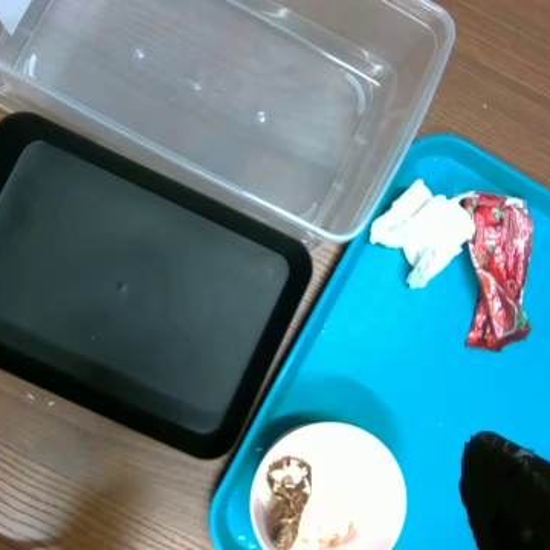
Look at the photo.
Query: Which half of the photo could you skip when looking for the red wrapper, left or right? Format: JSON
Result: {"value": "left"}
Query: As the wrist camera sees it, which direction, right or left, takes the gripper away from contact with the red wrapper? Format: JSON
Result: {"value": "left"}
